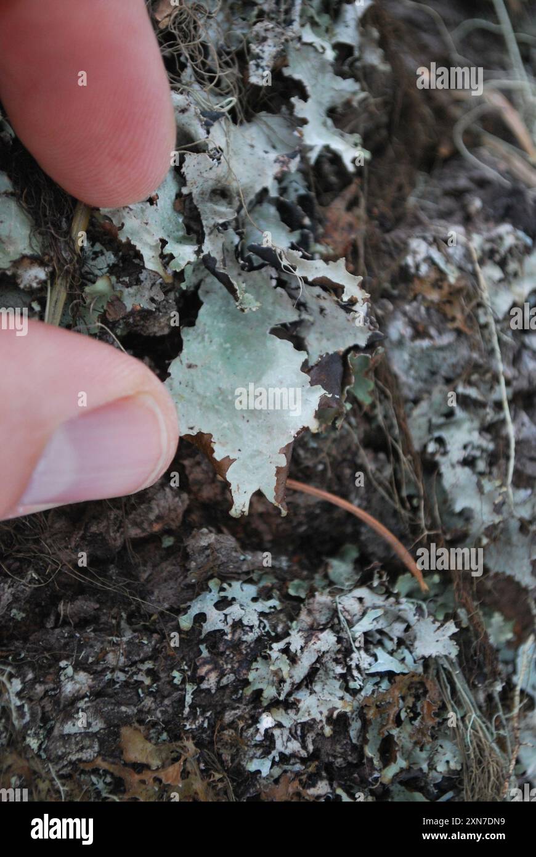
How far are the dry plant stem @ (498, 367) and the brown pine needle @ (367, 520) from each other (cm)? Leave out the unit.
2.1
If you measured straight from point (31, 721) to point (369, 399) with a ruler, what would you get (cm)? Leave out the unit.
4.4
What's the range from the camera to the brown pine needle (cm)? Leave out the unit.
8.6
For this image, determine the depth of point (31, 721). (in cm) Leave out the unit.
7.3
